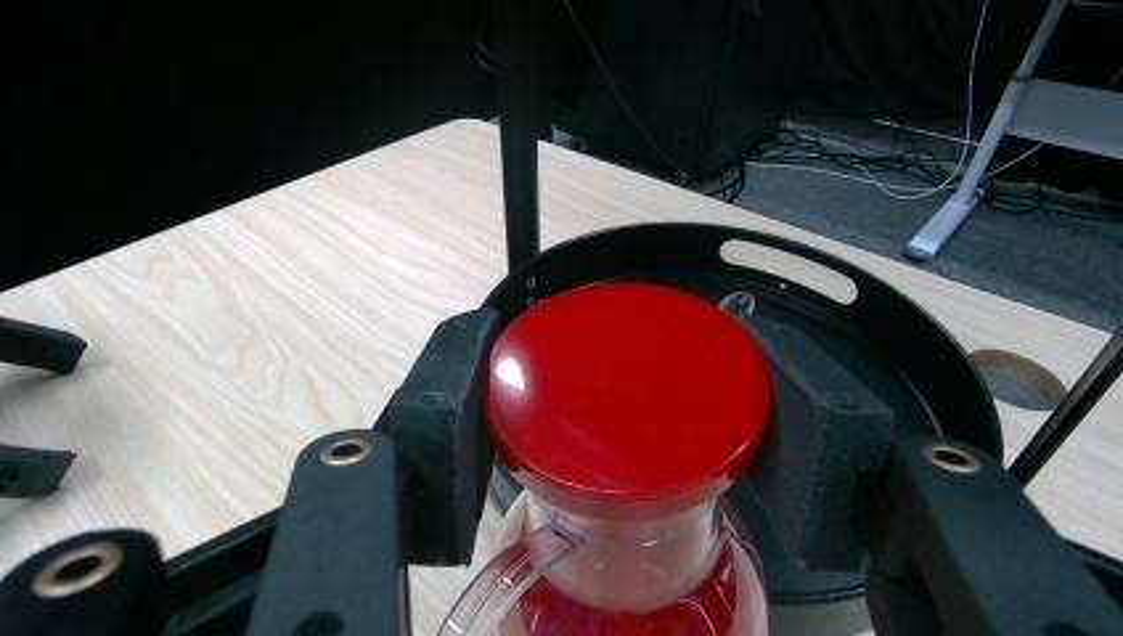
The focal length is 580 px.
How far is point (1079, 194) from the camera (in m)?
1.790
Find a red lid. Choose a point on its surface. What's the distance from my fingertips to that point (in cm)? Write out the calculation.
Where the fingertips would meet: pixel (606, 351), depth ≈ 11.2 cm
Red lid: pixel (629, 390), depth ≈ 7.9 cm
Forward = object depth - fingertip depth = 7.9 - 11.2 = -3.3 cm
Right of the fingertips ≈ 0.1 cm
Down from the fingertips ≈ 0.4 cm
Distance = √(forward² + right² + down²) = √((-3.3)² + 0.1² + 0.4²) = 3.3 cm
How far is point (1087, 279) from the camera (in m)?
1.495
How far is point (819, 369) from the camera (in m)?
0.080
